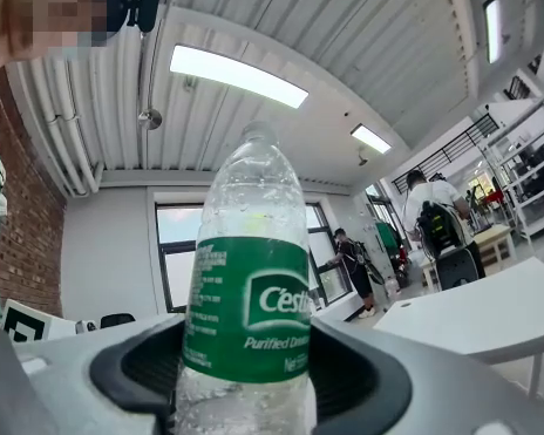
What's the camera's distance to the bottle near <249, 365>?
~0.05 m
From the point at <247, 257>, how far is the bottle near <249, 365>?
~0.04 m
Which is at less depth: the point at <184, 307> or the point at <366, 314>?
the point at <184, 307>
